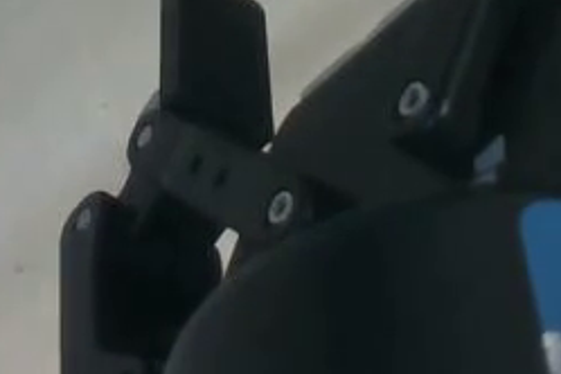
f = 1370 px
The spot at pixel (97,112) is 0.0 centimetres above the work surface.
